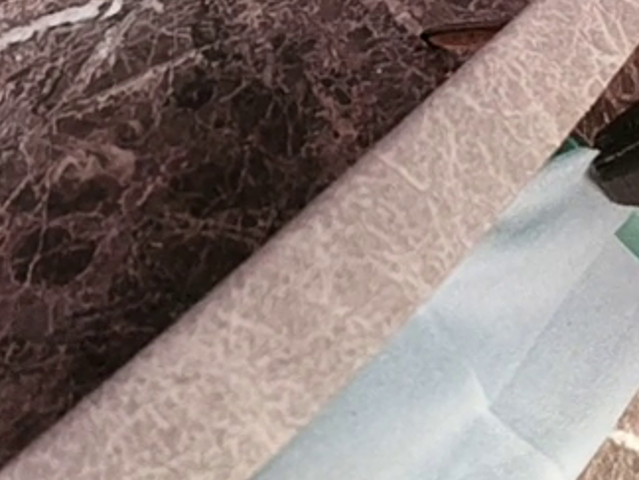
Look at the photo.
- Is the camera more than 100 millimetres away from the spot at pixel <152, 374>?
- No.
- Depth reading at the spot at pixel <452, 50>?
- It's about 196 millimetres away.
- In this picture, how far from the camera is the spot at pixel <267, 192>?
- About 167 millimetres from the camera.
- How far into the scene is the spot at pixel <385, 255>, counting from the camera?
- Roughly 77 millimetres.
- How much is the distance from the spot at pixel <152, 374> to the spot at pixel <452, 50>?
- My estimate is 158 millimetres.
